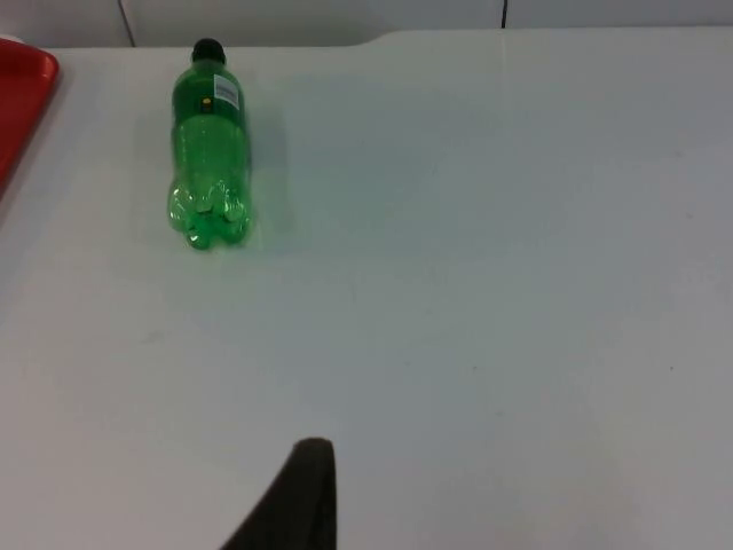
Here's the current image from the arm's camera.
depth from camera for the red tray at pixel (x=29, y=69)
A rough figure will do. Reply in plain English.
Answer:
The red tray at pixel (x=29, y=69) has a depth from the camera of 28in.
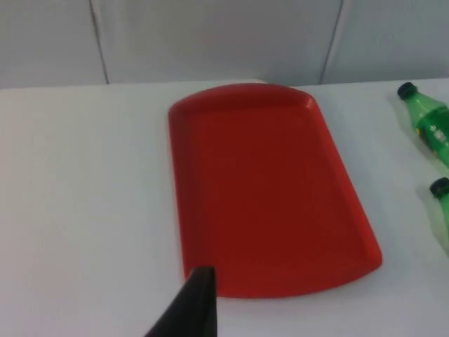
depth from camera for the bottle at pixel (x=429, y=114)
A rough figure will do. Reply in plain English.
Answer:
The bottle at pixel (x=429, y=114) has a depth from the camera of 27in.
